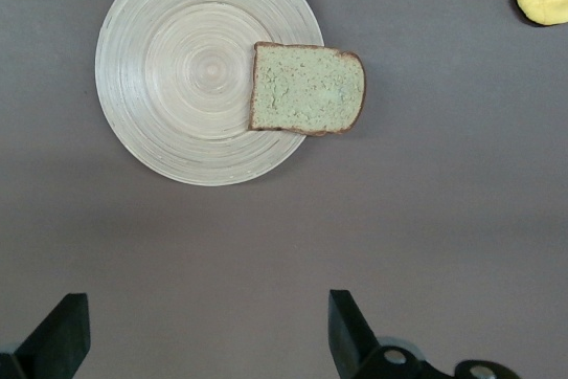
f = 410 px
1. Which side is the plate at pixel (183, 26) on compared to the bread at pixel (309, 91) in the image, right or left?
left
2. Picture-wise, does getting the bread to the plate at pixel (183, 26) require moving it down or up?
up
